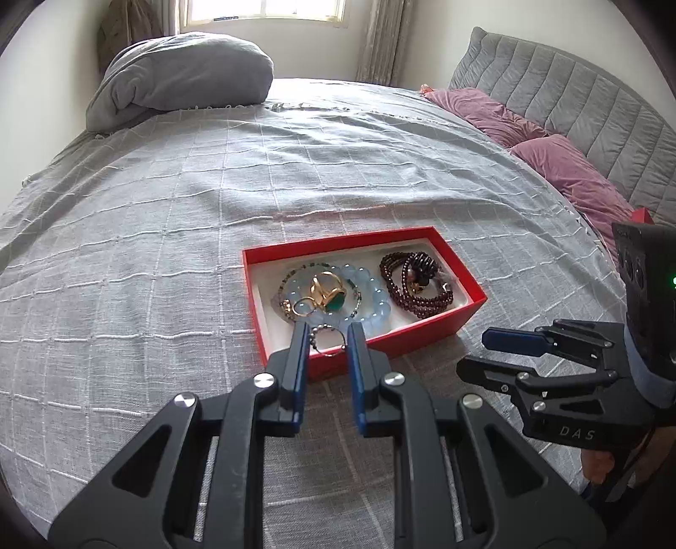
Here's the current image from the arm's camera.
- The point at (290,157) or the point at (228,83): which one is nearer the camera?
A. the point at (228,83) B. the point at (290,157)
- B
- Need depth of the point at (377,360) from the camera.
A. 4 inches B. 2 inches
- A
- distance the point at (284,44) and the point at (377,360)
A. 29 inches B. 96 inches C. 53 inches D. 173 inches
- B
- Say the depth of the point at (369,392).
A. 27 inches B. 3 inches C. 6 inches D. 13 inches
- B
